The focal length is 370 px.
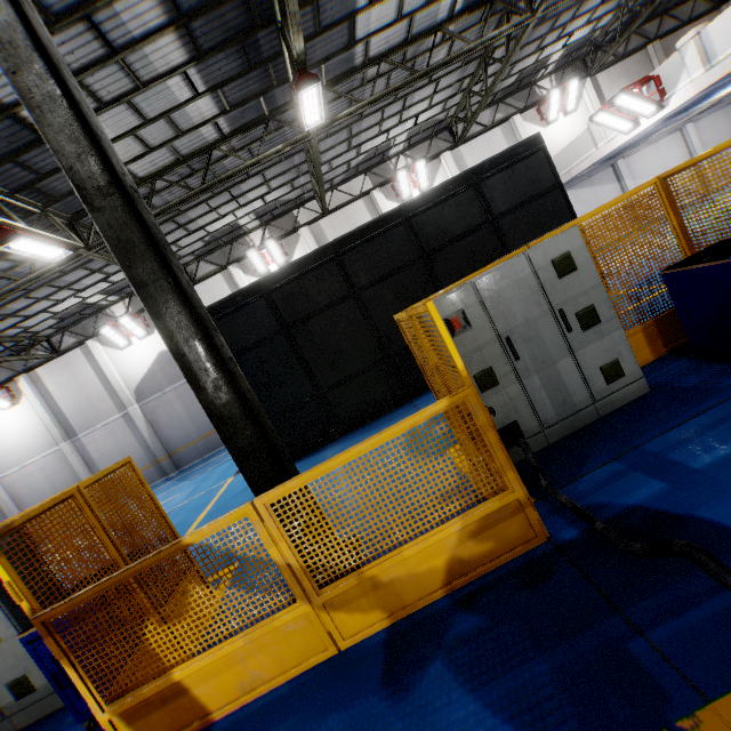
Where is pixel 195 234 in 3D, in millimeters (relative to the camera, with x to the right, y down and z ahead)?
(-7421, -5722, 15992)

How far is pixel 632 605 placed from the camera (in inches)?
90.4

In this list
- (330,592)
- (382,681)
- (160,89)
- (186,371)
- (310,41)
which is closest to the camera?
(382,681)

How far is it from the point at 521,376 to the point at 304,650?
3498 millimetres

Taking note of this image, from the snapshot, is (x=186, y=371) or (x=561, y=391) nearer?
(x=186, y=371)

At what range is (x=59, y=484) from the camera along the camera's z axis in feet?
62.2

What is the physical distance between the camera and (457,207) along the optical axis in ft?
30.5

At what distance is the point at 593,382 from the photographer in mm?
4367

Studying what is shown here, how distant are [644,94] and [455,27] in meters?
6.99

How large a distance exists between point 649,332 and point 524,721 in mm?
4987

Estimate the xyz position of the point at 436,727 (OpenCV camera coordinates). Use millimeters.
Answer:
(430, 2179, 2203)

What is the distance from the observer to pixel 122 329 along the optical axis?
18453mm

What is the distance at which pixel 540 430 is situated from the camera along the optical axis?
4383 mm

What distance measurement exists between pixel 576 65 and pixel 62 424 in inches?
1259

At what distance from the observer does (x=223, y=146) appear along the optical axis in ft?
37.1

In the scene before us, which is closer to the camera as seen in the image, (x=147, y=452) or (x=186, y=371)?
(x=186, y=371)

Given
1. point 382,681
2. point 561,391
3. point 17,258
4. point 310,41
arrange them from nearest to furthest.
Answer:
point 382,681
point 561,391
point 310,41
point 17,258

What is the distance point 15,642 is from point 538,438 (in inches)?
260

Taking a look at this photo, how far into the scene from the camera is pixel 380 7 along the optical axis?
9.26 meters

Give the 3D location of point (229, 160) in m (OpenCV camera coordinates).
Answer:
(-4.53, -6.80, 12.12)

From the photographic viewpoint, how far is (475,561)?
3.11 metres

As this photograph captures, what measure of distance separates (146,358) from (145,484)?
1620 cm
